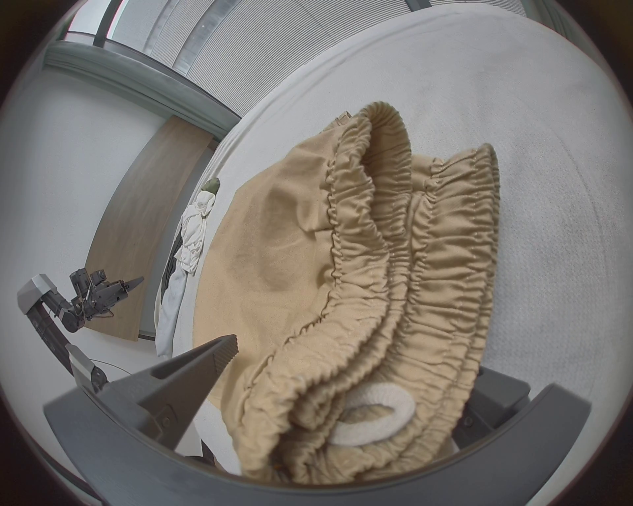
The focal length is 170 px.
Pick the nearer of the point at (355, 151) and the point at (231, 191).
The point at (355, 151)
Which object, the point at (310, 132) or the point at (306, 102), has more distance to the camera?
The point at (306, 102)
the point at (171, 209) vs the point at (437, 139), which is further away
The point at (171, 209)
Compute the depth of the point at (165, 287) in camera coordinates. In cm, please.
~46.7 cm
